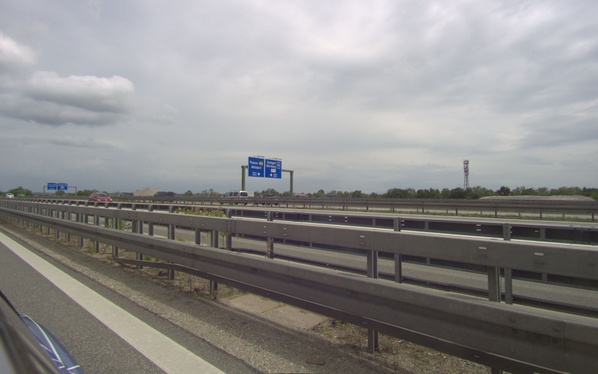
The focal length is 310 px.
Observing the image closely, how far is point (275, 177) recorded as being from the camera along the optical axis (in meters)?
69.0

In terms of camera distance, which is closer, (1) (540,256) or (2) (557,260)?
(2) (557,260)

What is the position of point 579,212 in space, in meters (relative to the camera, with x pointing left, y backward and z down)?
(-13.64, -14.89, 1.23)

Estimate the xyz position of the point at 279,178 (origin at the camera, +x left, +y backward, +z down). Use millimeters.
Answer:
(3423, -70046, -1556)

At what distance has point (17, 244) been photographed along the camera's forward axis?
30.6 ft

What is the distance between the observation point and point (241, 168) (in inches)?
2465

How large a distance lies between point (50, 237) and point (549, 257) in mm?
15805

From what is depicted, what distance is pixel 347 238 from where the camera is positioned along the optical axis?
10.5 meters

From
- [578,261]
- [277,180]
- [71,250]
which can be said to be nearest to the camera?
[578,261]

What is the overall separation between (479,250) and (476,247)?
0.28m

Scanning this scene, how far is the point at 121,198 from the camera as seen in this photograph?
175 feet

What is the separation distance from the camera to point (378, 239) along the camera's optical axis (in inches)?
401

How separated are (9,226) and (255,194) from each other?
957 inches

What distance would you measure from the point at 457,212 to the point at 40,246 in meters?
19.7

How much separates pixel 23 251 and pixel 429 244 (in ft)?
37.8

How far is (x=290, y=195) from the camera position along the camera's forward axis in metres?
73.5

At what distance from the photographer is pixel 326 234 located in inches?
456

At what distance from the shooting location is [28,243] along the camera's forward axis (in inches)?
384

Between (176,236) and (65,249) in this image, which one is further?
(176,236)

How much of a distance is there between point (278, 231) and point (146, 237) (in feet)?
15.9

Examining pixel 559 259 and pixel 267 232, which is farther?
pixel 267 232

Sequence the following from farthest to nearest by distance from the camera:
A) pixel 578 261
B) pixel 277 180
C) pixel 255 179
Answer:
pixel 277 180
pixel 255 179
pixel 578 261

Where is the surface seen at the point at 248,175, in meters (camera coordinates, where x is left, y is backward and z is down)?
(9.39, -63.10, -2.17)
